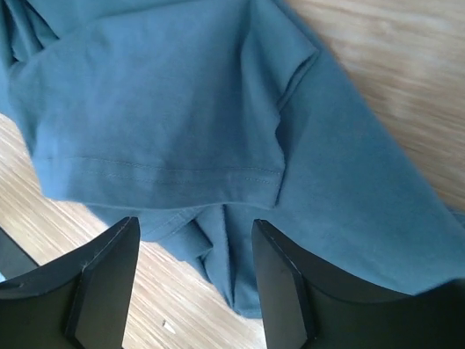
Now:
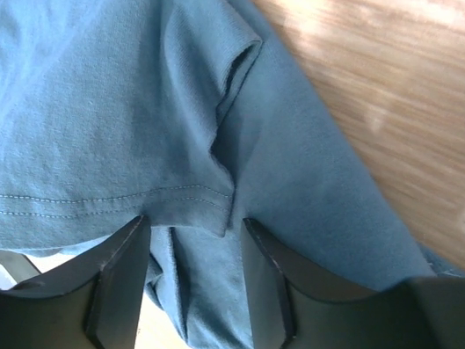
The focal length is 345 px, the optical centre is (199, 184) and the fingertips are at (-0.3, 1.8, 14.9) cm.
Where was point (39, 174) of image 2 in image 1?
[144, 146]
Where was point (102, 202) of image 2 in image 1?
[187, 173]
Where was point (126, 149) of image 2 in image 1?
[209, 130]
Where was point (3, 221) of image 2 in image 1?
[111, 182]
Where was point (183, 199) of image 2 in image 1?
[240, 179]
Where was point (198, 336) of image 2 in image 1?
[244, 298]
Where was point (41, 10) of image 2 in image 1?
[136, 30]
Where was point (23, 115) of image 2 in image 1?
[134, 101]
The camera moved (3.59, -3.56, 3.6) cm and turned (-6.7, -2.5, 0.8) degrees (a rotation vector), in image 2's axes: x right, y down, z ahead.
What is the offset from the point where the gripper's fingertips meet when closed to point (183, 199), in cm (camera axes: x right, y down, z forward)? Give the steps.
Match in image 1: (240, 179)
Lens distortion: small
Without the rotation = (240, 179) rotated by (6.7, 2.5, -0.8) degrees = (255, 138)
Parallax in x = 255 - 183 = 72 px
Pixels from centre = 255 - 199 = 56 px
Depth = (focal length * move right - pixels from centre * move ahead) / parallax = (345 * 3.59 - 56 * 3.6) / 72 = (1238.55 - 201.6) / 72 = 1036.95 / 72 = 14.4 cm
Right of the camera = (x - centre x) * depth / focal length = (183 - 199) * 14.4 / 345 = -0.7 cm
Down from the camera = (y - centre y) * depth / focal length = (199 - 184) * 14.4 / 345 = 0.6 cm
From the fingertips = (right, down, depth) - fingertips = (-0.7, 0.6, 14.4) - (-0.3, 1.8, 14.9) = (-0.4, -1.2, -0.5) cm
Between the fingers? maybe
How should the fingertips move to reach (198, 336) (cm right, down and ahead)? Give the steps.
Match in image 1: (244, 298)
Lens distortion: small
Without the rotation = (244, 298) rotated by (6.7, 2.5, -0.8) degrees = (259, 255)
Parallax in y = 255 - 336 = -81 px
Pixels from centre = 255 - 184 = 71 px
Depth = (focal length * move down - pixels from centre * move ahead) / parallax = (345 * (-3.56) - 71 * 3.6) / (-81) = (-1228.2 - 255.6) / (-81) = -1483.8 / (-81) = 18.3 cm
Right of the camera = (x - centre x) * depth / focal length = (198 - 199) * 18.3 / 345 = -0.1 cm
Down from the camera = (y - centre y) * depth / focal length = (336 - 184) * 18.3 / 345 = 8.1 cm
From the fingertips = (right, down, depth) - fingertips = (-0.1, 8.1, 18.3) - (-0.3, 1.8, 14.9) = (0.2, 6.3, 3.4) cm
Between the fingers? no
